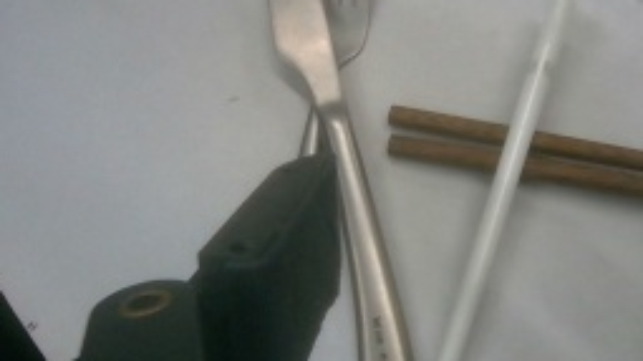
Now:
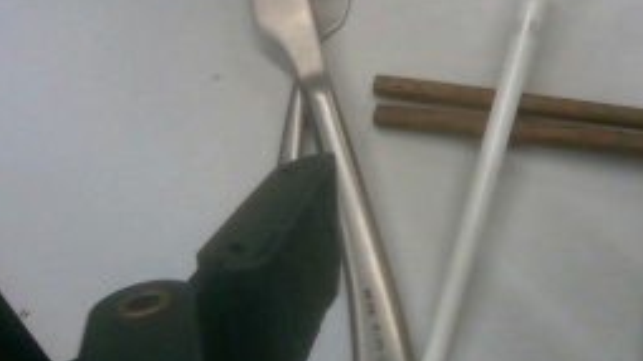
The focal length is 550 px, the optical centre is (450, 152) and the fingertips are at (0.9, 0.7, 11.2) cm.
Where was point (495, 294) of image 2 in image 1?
[502, 326]
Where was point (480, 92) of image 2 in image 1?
[493, 127]
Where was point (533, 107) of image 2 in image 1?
[544, 145]
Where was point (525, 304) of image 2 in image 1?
[533, 336]
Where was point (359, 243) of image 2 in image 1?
[369, 270]
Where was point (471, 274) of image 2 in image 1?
[479, 307]
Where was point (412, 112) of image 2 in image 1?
[426, 144]
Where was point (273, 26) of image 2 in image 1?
[292, 52]
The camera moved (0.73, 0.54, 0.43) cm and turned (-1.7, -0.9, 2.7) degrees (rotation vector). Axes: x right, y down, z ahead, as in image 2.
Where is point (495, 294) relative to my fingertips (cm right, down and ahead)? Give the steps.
Same point in image 1: (502, 326)
Lens distortion: small
With the camera's turn undone = (502, 326) rotated by (1.7, 0.9, -2.7) degrees = (518, 306)
Disparity in x = 518 - 495 = 23 px
Pixels from centre = 518 - 450 = 68 px
Depth = (focal length * move right - pixels from centre * move ahead) / disparity = (550 * 0.73 - 68 * 0.43) / 23 = (401.5 - 29.24) / 23 = 372.26 / 23 = 16.2 cm
Right of the camera = (x - centre x) * depth / focal length = (495 - 450) * 16.2 / 550 = 1.3 cm
Down from the camera = (y - centre y) * depth / focal length = (294 - 152) * 16.2 / 550 = 4.2 cm
Offset = (right, down, depth) - fingertips = (1.3, 4.2, 16.2) - (0.9, 0.7, 11.2) = (0.4, 3.5, 5.0) cm
Between the fingers? no
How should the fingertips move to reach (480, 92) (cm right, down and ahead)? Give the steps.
Same point in image 1: (493, 127)
Lens distortion: small
With the camera's turn undone = (493, 127) rotated by (1.7, 0.9, -2.7) degrees = (500, 108)
Disparity in x = 500 - 480 = 20 px
Pixels from centre = 500 - 450 = 50 px
Depth = (focal length * move right - pixels from centre * move ahead) / disparity = (550 * 0.73 - 50 * 0.43) / 20 = (401.5 - 21.5) / 20 = 380 / 20 = 19.0 cm
Right of the camera = (x - centre x) * depth / focal length = (480 - 450) * 19.0 / 550 = 1.0 cm
Down from the camera = (y - centre y) * depth / focal length = (92 - 152) * 19.0 / 550 = -2.1 cm
Offset = (right, down, depth) - fingertips = (1.0, -2.1, 19.0) - (0.9, 0.7, 11.2) = (0.1, -2.8, 7.8) cm
Between the fingers? no
